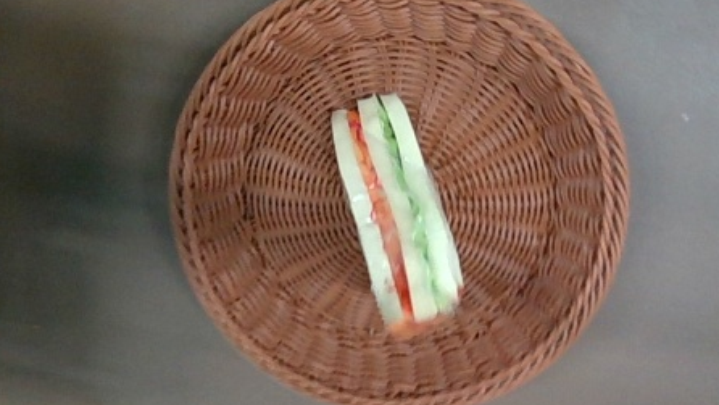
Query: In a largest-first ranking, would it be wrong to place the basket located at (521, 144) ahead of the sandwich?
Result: no
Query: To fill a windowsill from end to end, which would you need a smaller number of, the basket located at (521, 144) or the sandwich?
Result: the basket
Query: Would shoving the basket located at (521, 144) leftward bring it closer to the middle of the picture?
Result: yes
